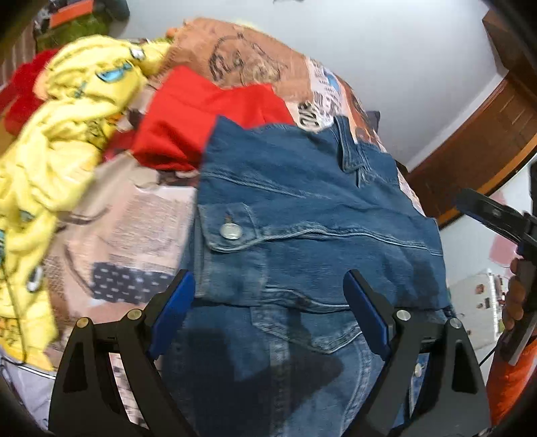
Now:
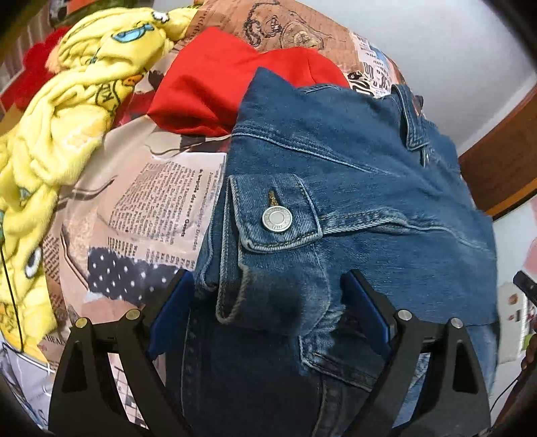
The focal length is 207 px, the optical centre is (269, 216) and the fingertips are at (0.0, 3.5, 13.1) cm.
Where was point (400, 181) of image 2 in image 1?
[328, 201]
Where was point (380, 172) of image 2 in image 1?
[312, 196]
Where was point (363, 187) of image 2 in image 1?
[295, 208]
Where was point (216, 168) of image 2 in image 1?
[187, 199]
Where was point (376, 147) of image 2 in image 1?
[311, 175]
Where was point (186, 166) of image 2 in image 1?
[164, 198]
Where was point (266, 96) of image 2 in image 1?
[224, 141]
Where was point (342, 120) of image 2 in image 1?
[285, 155]
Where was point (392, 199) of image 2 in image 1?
[320, 215]
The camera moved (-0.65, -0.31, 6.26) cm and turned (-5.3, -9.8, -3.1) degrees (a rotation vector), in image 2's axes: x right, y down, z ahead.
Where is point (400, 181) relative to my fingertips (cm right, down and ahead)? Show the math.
In image 1: (328, 201)
Lens distortion: too large to triangulate
Depth ≈ 16.0 cm
Right of the camera ≈ 12.1 cm
Down from the camera ≈ -3.2 cm
Offset = (right, down, depth) - fingertips = (12.1, -3.2, 16.0) - (0.0, 3.5, 13.1) = (12.1, -6.7, 2.9) cm
Would the fingertips close on that exact spot? no
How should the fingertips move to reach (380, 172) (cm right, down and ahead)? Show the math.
In image 1: (312, 196)
Lens distortion: too large to triangulate
Depth ≈ 16.4 cm
Right of the camera ≈ 10.1 cm
Down from the camera ≈ -4.0 cm
Offset = (right, down, depth) - fingertips = (10.1, -4.0, 16.4) - (0.0, 3.5, 13.1) = (10.1, -7.5, 3.3) cm
Would the fingertips close on that exact spot? no
